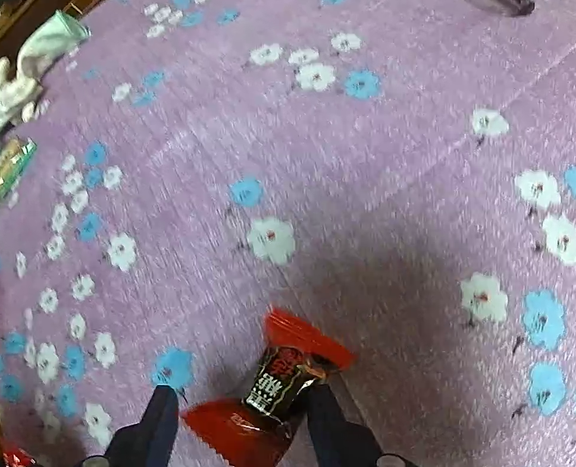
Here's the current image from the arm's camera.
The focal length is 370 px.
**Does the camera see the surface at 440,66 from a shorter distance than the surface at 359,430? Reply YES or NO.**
NO

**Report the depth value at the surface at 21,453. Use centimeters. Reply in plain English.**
The estimated depth of the surface at 21,453 from the camera is 12.4 cm.

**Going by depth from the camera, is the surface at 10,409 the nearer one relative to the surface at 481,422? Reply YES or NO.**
NO

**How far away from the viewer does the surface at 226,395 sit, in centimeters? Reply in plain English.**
The camera sees the surface at 226,395 at a depth of 14.9 cm.

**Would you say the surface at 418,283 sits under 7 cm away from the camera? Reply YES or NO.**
NO

